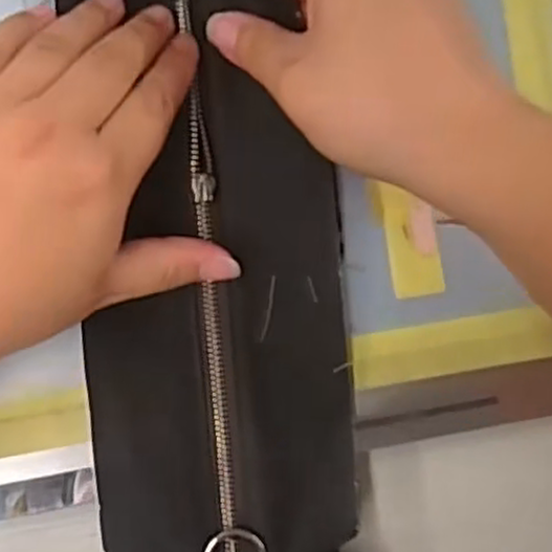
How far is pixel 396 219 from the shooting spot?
14.39 inches

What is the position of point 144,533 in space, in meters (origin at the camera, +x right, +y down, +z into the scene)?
(-0.058, 0.112, 0.324)

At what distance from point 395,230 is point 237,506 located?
0.147 meters

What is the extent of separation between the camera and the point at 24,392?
0.324m

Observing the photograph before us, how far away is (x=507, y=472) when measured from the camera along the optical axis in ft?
1.269

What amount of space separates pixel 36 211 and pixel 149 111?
0.066m

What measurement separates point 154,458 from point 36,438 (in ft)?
0.172

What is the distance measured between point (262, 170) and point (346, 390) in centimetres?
10.6

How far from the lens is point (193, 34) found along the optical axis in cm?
34.5

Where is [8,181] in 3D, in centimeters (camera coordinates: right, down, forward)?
(-9.5, -3.3, 26.6)

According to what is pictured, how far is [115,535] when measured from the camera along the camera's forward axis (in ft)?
1.056

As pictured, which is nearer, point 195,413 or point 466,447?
point 195,413

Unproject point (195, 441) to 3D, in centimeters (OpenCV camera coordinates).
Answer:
(-3.7, 7.4, 33.7)

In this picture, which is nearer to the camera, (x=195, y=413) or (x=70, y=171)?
(x=70, y=171)

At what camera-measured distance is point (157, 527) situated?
0.326 m

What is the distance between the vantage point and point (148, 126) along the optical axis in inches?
11.91

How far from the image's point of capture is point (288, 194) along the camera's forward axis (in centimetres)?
34.7

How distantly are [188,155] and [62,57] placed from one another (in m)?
0.070

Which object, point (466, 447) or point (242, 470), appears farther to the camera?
point (466, 447)

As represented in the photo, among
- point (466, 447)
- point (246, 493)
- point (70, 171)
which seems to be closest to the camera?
point (70, 171)

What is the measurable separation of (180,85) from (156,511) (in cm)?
18.3

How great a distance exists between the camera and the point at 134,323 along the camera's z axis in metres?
0.335

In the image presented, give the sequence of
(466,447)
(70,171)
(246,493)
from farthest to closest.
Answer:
1. (466,447)
2. (246,493)
3. (70,171)
